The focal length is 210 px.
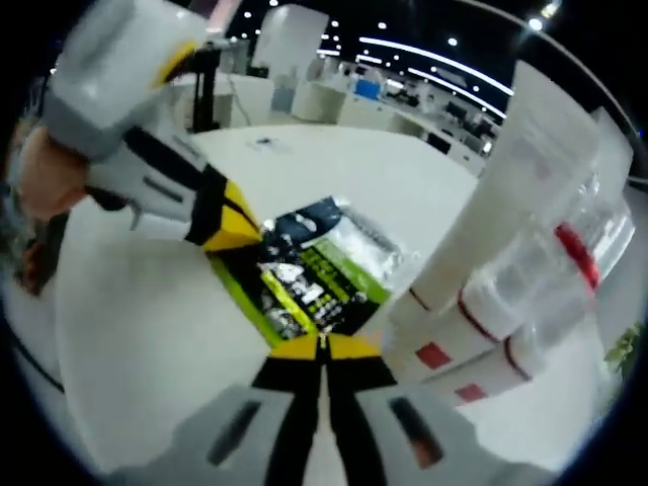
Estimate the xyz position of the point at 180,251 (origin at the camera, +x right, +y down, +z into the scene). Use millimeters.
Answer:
(-114, 8, 140)

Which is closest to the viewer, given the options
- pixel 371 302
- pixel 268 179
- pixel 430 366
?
pixel 430 366

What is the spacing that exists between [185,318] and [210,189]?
0.278 feet

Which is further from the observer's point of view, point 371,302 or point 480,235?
point 371,302

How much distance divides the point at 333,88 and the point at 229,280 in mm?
3171

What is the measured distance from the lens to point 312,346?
0.09m

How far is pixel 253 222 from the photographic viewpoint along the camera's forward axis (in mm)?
154

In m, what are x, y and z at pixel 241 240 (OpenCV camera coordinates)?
(-0.057, -0.001, 0.139)

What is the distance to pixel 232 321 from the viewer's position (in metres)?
0.12

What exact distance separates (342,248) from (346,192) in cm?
10.5

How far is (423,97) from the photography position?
3.77 m

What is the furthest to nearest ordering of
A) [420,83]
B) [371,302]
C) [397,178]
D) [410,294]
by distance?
[420,83] > [397,178] > [371,302] > [410,294]

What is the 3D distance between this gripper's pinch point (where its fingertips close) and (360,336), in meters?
0.02

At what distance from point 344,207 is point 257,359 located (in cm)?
17.7

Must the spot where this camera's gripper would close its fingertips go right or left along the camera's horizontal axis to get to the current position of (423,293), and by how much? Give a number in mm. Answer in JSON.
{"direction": "right", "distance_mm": 49}

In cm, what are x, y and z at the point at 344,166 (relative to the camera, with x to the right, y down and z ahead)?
(3.2, -12.0, 32.2)

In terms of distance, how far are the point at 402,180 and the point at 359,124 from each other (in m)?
2.42

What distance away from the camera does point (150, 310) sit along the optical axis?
0.10 meters

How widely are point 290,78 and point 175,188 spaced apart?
3.98m

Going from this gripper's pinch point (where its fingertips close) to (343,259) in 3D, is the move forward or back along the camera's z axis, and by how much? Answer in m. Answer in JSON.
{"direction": "forward", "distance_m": 0.047}

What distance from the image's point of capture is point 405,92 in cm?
386.0

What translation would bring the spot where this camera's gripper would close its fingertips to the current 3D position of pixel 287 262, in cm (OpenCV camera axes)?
(-3.9, -4.0, 2.9)

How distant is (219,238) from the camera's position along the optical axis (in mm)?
121

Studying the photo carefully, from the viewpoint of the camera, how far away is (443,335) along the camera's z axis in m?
0.07

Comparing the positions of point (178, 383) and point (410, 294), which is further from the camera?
point (410, 294)

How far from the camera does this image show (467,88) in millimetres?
3068
